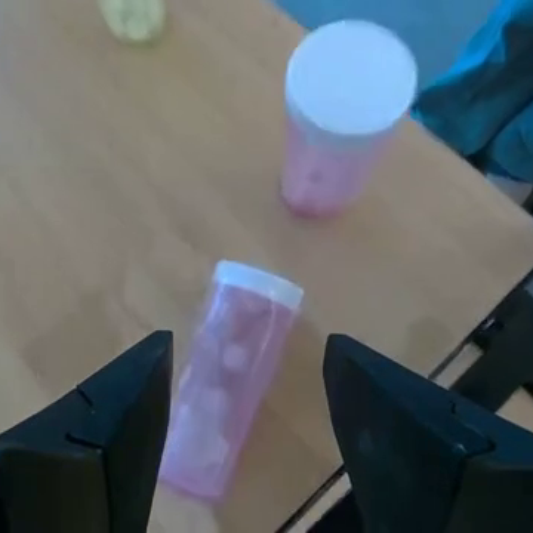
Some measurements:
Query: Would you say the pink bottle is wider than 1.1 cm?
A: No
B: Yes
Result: B
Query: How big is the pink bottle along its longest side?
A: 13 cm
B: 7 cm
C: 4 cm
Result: B
